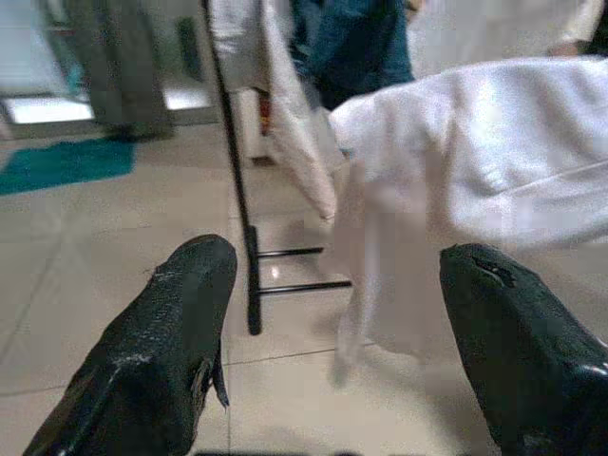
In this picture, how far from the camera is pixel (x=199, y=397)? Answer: approx. 74 millimetres
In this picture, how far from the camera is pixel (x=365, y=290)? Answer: approx. 538 millimetres
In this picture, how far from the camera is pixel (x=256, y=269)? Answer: approx. 1033 millimetres
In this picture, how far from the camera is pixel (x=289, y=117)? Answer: approx. 670 millimetres
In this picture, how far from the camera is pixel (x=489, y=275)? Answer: approx. 77 millimetres
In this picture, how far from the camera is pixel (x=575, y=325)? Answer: approx. 63 millimetres
